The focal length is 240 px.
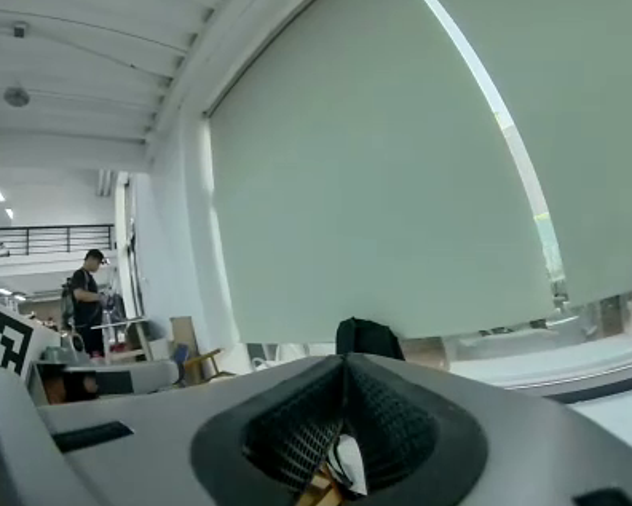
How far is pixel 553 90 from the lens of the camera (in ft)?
1.335

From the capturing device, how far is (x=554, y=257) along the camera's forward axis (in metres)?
0.491

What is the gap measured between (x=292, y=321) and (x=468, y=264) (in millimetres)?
879

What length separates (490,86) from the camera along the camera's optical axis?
1.763 ft

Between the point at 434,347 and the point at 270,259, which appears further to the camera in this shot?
the point at 270,259

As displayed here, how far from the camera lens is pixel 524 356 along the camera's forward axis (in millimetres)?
828

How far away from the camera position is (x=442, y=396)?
6.5cm

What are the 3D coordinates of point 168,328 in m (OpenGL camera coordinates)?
(-1.451, -0.739, -2.193)

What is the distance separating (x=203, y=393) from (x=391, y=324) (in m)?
0.892

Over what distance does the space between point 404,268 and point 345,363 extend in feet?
2.529

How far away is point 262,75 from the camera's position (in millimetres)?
1271

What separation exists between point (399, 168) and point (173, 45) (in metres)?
1.940

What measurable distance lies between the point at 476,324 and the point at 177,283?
1980 millimetres

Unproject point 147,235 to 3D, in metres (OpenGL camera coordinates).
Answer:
(-1.887, 0.170, -2.471)

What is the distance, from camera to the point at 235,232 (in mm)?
1521

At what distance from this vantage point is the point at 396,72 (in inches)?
29.25

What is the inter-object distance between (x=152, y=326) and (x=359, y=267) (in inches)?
115.44

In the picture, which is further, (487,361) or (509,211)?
(487,361)

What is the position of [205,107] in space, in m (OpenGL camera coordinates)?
(-0.938, 1.161, -1.723)

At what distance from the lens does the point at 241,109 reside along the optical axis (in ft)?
4.669

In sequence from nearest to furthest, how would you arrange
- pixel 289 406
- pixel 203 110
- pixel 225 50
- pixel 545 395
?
pixel 289 406, pixel 545 395, pixel 225 50, pixel 203 110

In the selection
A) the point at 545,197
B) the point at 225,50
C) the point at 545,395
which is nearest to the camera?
the point at 545,197
